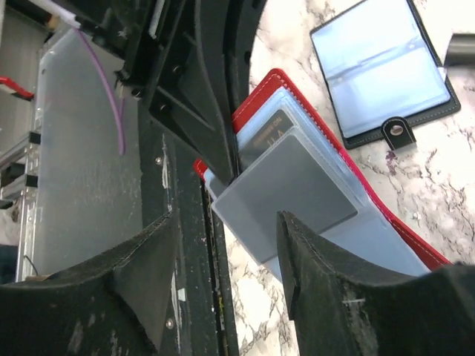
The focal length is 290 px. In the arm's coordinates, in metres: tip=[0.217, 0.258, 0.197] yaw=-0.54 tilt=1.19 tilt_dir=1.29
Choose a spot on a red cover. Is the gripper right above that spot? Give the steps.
Red cover: pixel (276, 79)
Where the gripper would land: (264, 223)
Gap right in the picture ≈ 0.027 m
Gap up in the picture ≈ 0.075 m
Picture right, in the arm's axes = (cos(yaw), sin(yaw)) = (cos(-0.54), sin(-0.54)) = (0.858, -0.514)
Picture up, in the arm's axes = (-sin(yaw), cos(yaw)) = (0.514, 0.858)
Move = gap right × picture right + gap up × picture up = 0.027 × (0.858, -0.514) + 0.075 × (0.514, 0.858) = (0.062, 0.050) m
Target = tip + move = (0.217, 0.258) + (0.062, 0.050) = (0.279, 0.308) m
Length of the move = √(0.062² + 0.050²) = 0.080 m
Lined up (within 0.02 m)? 0.080 ≥ 0.02, so no
